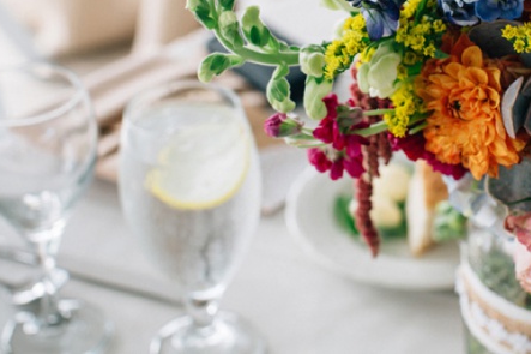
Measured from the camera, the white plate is 1040 millimeters away.
